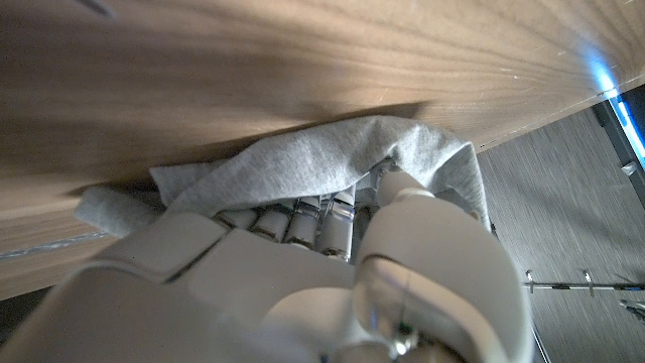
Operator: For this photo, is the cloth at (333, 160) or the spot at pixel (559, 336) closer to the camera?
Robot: The cloth at (333, 160).
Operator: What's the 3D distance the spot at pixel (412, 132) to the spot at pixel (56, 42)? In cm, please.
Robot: About 13.4 centimetres.
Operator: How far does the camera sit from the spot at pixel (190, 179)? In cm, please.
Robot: About 10.8 centimetres.
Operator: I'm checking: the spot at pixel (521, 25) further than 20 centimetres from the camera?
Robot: No.
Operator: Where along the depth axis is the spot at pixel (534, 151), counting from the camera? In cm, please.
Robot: About 155.6 centimetres.
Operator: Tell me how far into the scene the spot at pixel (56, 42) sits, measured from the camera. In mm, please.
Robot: About 53 millimetres.
